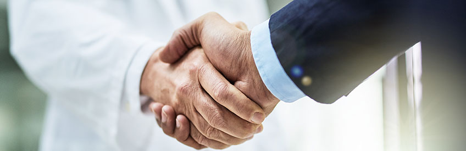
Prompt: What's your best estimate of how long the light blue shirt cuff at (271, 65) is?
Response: 9.2 cm

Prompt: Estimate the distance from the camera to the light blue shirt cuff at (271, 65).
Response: 47.7 cm

